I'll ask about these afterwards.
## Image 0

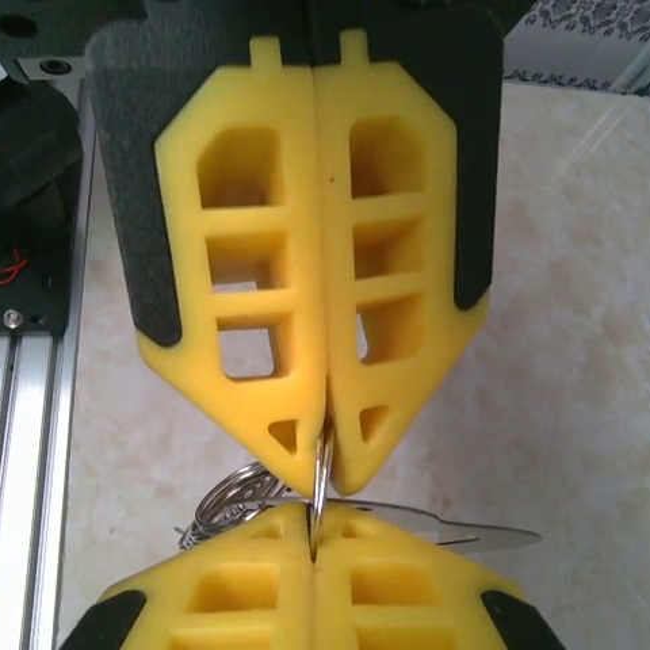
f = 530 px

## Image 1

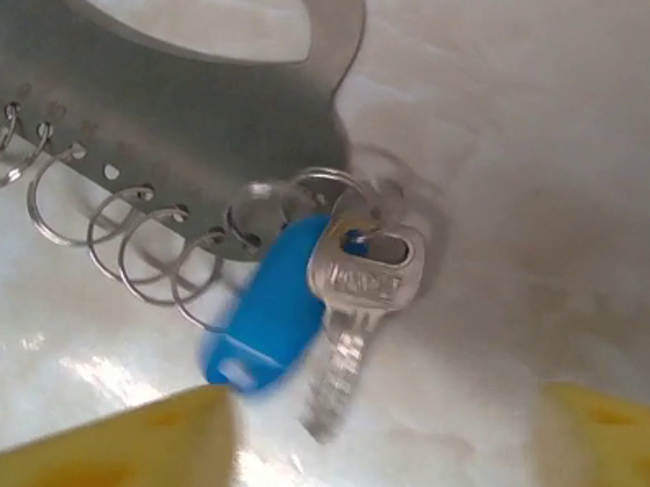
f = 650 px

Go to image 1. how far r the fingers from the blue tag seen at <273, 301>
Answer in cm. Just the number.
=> 5.2
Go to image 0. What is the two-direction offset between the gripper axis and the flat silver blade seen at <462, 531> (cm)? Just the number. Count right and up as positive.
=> [+11.6, -24.7]
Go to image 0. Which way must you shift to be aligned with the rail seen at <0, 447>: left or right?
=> left
